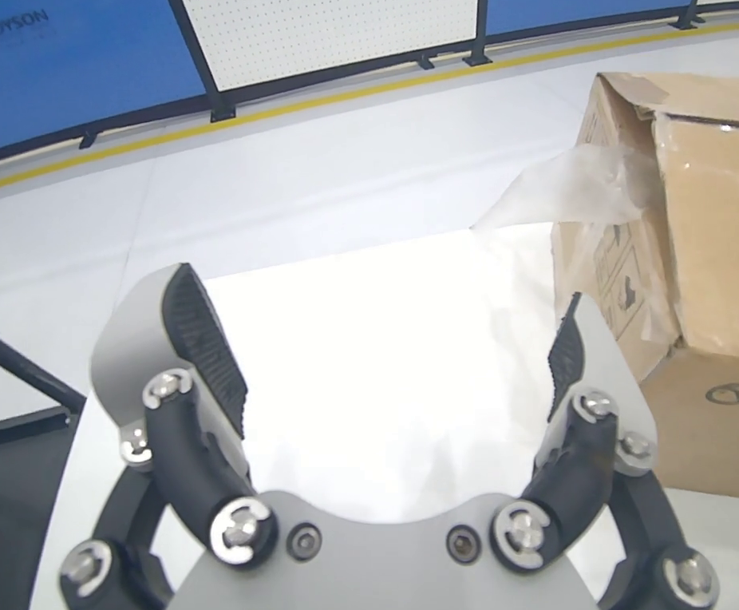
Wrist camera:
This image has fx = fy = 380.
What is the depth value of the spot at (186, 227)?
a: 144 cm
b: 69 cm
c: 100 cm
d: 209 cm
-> a: 144 cm
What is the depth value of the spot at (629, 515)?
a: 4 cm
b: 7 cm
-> b: 7 cm
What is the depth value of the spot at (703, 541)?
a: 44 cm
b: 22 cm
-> b: 22 cm
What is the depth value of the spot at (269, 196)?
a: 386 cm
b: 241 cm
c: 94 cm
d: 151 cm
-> d: 151 cm
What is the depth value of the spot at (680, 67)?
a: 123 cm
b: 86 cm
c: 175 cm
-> c: 175 cm
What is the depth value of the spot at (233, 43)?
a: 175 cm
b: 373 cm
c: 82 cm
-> a: 175 cm
